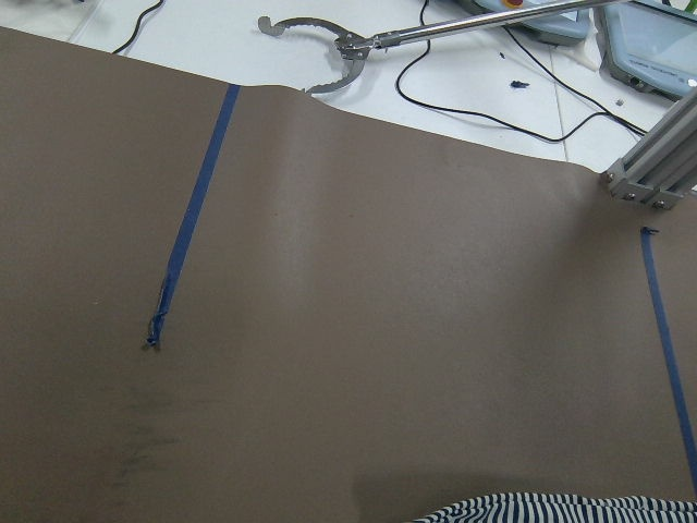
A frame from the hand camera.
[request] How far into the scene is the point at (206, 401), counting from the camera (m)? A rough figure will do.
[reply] 0.32 meters
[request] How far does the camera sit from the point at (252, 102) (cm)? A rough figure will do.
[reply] 45 centimeters
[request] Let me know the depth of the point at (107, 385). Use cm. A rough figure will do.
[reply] 31 centimeters
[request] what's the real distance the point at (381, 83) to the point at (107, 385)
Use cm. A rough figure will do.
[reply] 50 centimeters
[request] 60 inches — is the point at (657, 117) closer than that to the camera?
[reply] yes
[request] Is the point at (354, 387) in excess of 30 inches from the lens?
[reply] no
